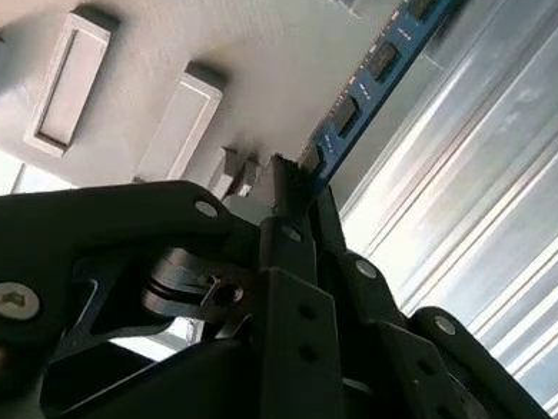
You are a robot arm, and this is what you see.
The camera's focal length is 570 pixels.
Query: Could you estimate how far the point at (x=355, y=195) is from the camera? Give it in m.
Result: 0.264 meters
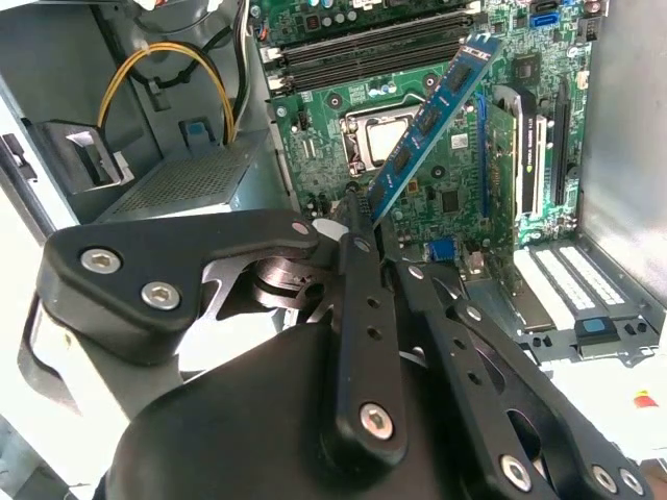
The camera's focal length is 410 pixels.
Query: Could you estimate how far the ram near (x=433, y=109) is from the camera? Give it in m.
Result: 0.151 meters
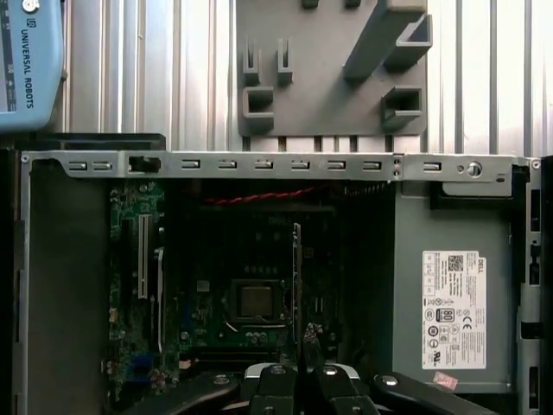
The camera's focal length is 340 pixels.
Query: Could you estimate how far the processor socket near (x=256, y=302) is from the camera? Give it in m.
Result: 0.355 meters
